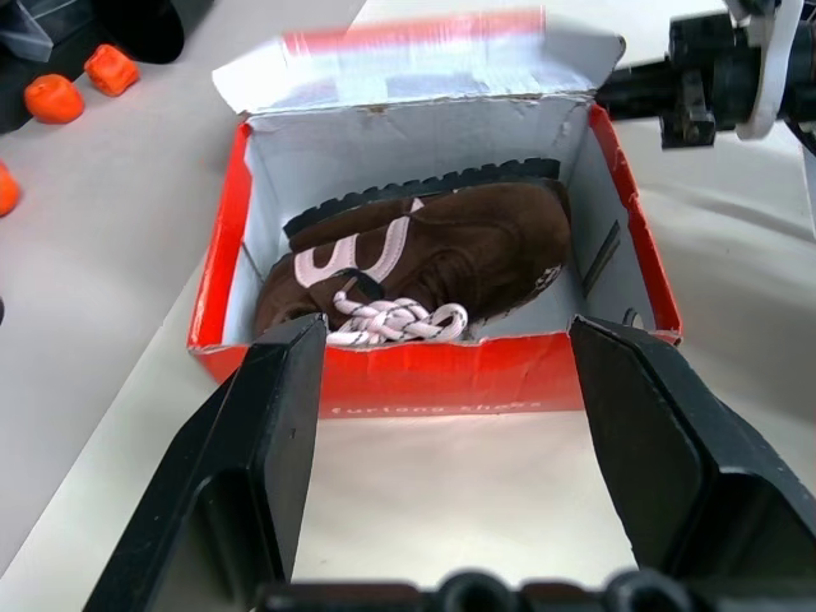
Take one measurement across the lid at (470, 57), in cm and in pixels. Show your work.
True span ≈ 19.2 cm
Endpoints: (214, 72), (624, 48)
Apparent span = √((624 − 214)² + (72 − 48)²) = 411 px
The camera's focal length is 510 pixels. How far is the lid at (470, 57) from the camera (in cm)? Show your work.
Distance = focal length × true span / apparent span = 510 × 19.2 / 411 = 23.8 cm
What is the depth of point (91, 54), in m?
0.39
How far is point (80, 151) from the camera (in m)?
0.37
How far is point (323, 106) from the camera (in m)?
0.25
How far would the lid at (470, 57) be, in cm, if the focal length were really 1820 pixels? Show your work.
Distance = focal length × true span / apparent span = 1820 × 19.2 / 411 = 85.0 cm
